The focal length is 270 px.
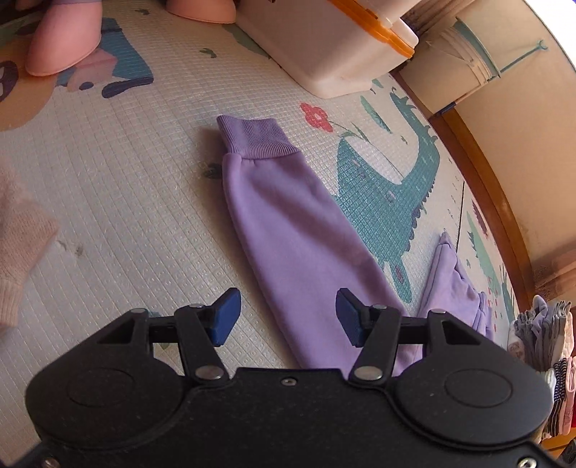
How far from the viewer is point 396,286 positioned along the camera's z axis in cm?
31.3

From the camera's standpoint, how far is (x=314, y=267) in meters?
0.235

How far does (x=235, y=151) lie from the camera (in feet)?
0.724

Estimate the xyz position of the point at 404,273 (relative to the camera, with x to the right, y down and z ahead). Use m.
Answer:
(0.156, 0.056, 0.335)

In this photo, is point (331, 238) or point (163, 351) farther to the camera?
point (331, 238)

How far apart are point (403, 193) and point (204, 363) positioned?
43.9cm

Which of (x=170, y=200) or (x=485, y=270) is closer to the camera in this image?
(x=170, y=200)

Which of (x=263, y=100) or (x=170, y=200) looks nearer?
(x=170, y=200)

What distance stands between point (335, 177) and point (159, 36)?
30.5cm

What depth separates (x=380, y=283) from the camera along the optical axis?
0.267 metres

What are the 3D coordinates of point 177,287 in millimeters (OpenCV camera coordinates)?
(-77, 38, 170)

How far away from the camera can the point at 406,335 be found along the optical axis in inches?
3.36

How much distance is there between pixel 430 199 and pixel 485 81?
3.330ft

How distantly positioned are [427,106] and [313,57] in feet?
3.405

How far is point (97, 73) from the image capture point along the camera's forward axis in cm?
18.3

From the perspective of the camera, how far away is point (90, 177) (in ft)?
0.514

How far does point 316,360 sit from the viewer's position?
7.75 inches

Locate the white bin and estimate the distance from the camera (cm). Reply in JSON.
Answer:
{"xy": [324, 47], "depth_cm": 32.5}
